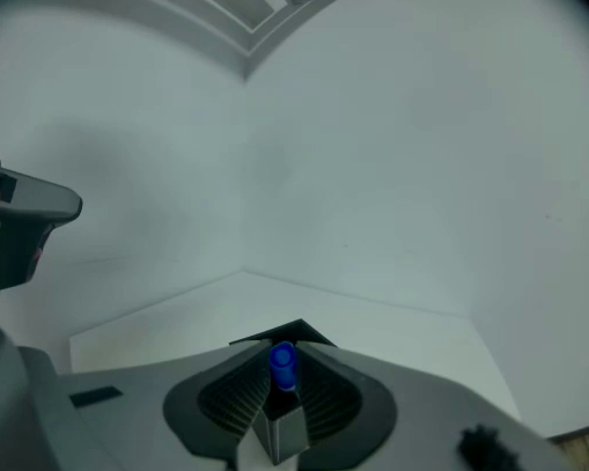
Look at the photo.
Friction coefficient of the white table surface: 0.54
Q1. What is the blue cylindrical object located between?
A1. It is between the two dark, ribbed fingers of the gripper.

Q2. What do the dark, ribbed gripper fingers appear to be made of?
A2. They appear to be made of a flexible plastic or rubber.

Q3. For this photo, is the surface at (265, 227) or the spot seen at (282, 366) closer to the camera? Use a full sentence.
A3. Of the surface at (265, 227) and the spot seen at (282, 366), the camera is closer to the spot seen at (282, 366).

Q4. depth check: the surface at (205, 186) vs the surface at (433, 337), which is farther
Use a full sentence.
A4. Comparing the surface at (433, 337) and the surface at (205, 186), the more distant object is the surface at (205, 186).

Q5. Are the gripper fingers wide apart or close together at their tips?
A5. Close together

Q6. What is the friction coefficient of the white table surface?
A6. 0.54

